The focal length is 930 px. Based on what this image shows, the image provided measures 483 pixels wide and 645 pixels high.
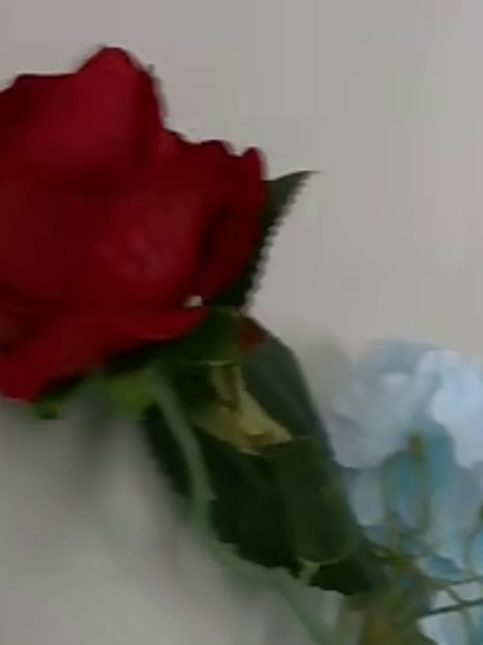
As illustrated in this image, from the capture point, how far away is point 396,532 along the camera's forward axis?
0.898 feet

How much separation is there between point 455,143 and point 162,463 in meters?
0.19

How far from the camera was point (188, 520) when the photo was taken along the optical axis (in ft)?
0.91

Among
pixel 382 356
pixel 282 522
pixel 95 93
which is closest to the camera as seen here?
pixel 95 93

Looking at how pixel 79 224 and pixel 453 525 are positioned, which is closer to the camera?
pixel 79 224

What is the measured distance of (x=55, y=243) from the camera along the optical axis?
0.19 m

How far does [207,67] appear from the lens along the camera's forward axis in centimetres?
30.0

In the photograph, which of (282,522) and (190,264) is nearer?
(190,264)

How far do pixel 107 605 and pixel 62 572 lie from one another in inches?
0.70

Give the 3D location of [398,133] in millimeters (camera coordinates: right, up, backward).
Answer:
(59, 70, -353)

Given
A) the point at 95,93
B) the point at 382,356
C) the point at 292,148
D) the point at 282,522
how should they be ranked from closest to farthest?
the point at 95,93 → the point at 282,522 → the point at 382,356 → the point at 292,148

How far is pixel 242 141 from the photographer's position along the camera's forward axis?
1.004 ft

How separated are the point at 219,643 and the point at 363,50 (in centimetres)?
21.3

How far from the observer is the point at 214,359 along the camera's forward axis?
216 millimetres

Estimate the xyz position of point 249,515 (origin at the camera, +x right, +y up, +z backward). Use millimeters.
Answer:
(2, -51, -241)

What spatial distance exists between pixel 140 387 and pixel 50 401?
0.094 ft

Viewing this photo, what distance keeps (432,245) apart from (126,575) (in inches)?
6.93

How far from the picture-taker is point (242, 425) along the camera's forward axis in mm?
226

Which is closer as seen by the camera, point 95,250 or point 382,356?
point 95,250

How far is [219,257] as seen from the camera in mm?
205

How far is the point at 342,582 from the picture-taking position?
0.27 meters

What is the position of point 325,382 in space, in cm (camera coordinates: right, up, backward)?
(2.9, -2.1, -31.9)

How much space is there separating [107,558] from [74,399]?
46 millimetres
